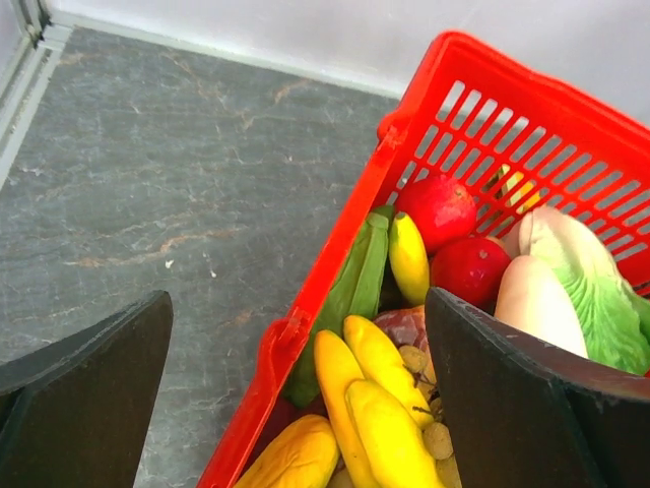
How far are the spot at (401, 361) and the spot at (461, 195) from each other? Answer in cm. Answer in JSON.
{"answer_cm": 17.9}
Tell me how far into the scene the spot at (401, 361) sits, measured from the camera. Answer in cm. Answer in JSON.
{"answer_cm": 33.4}
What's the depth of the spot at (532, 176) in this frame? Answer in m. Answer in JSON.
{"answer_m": 0.418}
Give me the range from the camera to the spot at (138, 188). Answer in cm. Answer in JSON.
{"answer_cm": 48.0}
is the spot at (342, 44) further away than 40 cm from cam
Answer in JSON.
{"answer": true}
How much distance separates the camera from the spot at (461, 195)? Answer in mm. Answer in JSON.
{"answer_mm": 427}
